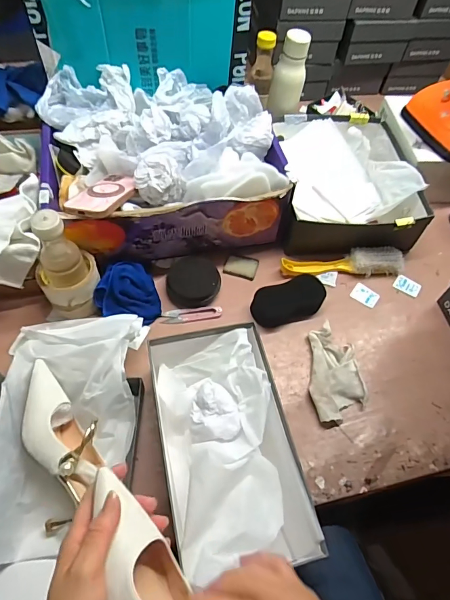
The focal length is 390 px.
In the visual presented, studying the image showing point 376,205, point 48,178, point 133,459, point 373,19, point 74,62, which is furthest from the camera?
point 373,19

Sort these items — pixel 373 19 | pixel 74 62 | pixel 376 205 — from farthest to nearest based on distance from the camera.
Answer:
pixel 373 19 → pixel 376 205 → pixel 74 62

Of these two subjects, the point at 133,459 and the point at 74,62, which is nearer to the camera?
the point at 133,459

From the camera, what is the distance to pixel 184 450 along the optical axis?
1.773 feet

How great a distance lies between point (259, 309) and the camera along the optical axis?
674mm

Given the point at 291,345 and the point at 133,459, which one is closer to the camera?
the point at 133,459

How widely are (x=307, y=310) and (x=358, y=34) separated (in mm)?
691

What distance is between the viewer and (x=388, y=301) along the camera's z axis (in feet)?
2.325

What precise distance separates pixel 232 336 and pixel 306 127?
53.6 cm

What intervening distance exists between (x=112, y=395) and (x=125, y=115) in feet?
1.551

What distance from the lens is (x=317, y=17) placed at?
870 millimetres

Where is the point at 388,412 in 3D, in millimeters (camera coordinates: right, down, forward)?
(249, 172, 601)

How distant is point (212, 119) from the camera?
63.7cm

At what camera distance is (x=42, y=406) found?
0.505 metres

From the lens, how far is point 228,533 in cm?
42.9

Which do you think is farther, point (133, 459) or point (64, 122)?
point (64, 122)

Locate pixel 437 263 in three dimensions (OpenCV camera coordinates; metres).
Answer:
(0.408, -0.071, 0.757)

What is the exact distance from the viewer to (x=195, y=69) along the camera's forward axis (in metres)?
0.714

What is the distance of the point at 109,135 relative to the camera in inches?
26.78

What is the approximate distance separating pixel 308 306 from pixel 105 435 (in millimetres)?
377

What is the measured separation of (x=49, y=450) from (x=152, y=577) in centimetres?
20.4

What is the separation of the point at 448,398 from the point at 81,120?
749 mm

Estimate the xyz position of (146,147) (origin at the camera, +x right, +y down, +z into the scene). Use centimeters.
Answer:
(-13.2, -25.5, 65.7)
